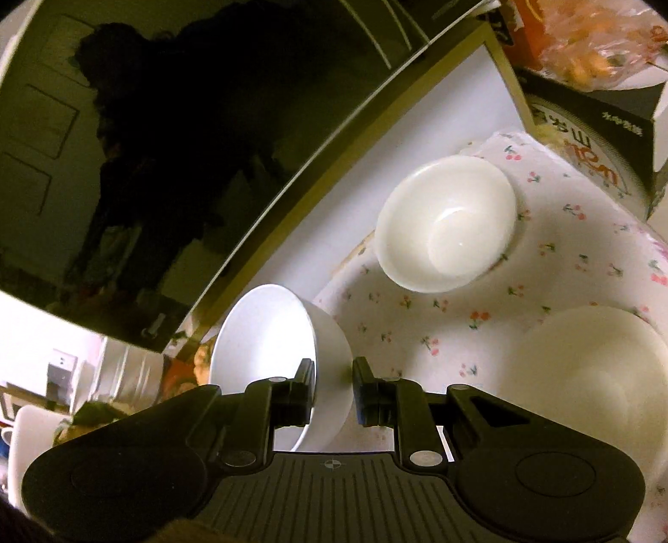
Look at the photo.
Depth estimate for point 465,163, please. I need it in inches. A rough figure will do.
9 in.
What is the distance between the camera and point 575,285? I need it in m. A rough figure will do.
0.17 m.
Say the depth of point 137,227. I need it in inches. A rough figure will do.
8 in.
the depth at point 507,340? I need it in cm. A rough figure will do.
19 cm.
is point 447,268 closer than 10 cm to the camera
No.
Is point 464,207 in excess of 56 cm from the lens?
No.
